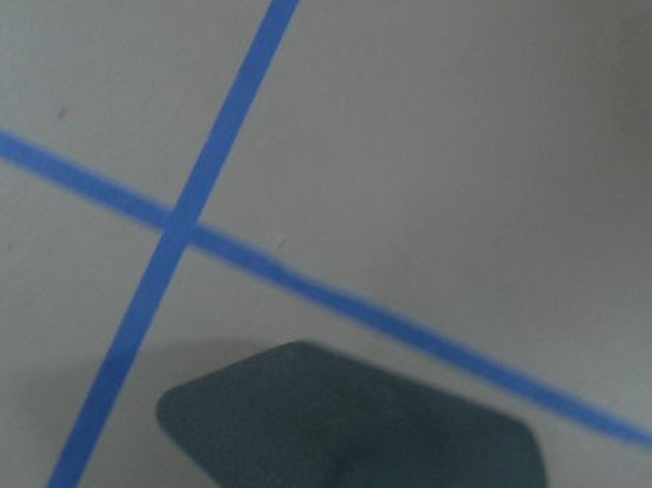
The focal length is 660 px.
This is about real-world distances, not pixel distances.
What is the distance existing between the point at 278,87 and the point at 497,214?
102 mm

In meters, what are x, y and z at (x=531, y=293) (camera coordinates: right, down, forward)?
(0.084, 0.021, 0.275)

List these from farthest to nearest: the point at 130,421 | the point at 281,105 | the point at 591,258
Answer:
the point at 591,258 → the point at 281,105 → the point at 130,421

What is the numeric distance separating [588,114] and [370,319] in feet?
0.42

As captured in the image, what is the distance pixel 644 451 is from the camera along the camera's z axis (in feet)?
0.94

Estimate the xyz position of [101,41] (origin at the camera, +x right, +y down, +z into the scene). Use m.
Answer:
(-0.081, -0.073, 0.237)

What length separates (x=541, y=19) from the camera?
0.28 m

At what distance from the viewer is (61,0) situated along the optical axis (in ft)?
0.77

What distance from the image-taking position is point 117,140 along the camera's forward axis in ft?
0.77

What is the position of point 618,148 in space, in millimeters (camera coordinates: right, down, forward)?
(124, -40, 290)

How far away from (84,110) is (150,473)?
0.435 ft

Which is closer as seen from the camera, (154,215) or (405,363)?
(154,215)

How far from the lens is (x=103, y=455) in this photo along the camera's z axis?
0.23 meters

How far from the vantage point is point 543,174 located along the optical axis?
28.0 cm

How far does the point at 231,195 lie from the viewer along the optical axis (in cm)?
24.5

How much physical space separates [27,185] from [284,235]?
9.3 cm

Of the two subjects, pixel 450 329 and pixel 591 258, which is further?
pixel 591 258

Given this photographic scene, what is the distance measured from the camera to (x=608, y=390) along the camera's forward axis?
0.28m

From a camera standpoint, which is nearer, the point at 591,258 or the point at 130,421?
the point at 130,421

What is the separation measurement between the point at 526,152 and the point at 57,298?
0.19 meters

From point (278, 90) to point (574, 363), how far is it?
165 mm

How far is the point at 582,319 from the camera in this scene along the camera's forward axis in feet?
0.92

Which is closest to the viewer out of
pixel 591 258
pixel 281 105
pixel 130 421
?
pixel 130 421
